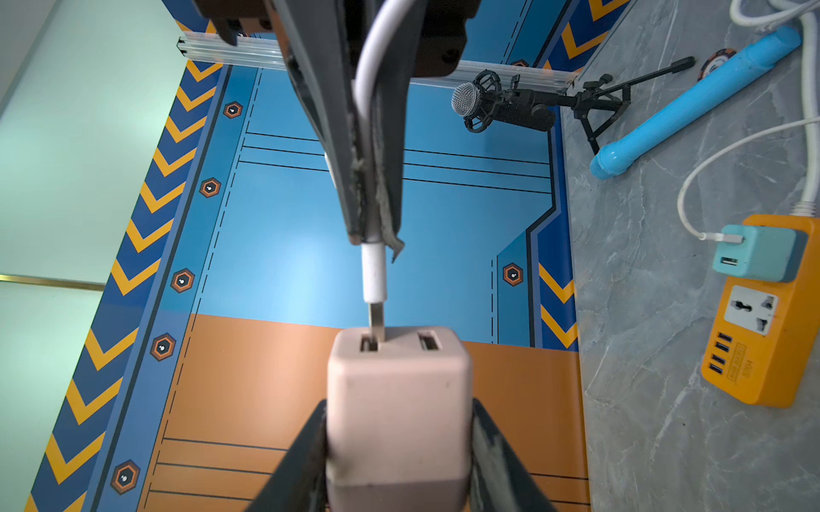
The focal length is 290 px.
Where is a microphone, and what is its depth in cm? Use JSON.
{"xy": [487, 103], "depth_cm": 50.9}
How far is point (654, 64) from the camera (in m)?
0.426
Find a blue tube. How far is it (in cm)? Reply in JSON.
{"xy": [697, 99], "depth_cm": 33.1}
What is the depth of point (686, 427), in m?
0.335
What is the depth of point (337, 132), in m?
0.067
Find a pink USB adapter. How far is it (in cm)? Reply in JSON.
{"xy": [400, 380], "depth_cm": 7.3}
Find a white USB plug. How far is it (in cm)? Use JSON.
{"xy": [374, 272], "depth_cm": 8.2}
